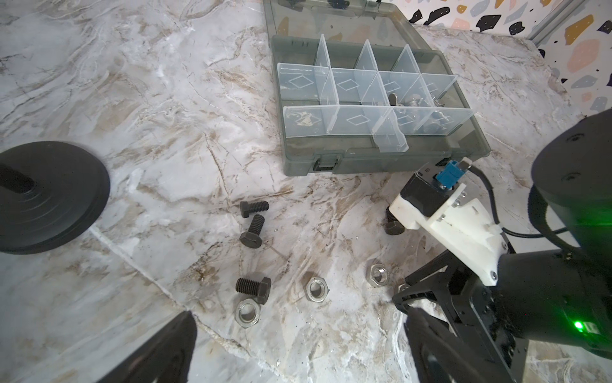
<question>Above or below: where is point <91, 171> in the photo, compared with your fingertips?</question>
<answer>Above.</answer>
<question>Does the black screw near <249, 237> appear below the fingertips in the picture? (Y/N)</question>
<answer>N.</answer>
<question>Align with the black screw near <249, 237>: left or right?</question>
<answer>left</answer>
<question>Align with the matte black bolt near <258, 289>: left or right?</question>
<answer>left</answer>
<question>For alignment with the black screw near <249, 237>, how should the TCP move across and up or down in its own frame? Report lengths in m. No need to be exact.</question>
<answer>left by 0.06, then down by 0.05</answer>
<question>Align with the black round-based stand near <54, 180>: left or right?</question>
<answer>left</answer>
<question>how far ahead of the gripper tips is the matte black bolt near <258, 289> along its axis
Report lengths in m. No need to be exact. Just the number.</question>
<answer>0.09</answer>
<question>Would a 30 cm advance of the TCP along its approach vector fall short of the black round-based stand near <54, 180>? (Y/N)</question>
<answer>N.</answer>
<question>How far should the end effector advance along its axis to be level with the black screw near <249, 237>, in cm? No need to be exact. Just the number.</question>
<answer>12</answer>
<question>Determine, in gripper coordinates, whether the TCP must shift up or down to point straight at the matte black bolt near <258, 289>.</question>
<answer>down</answer>
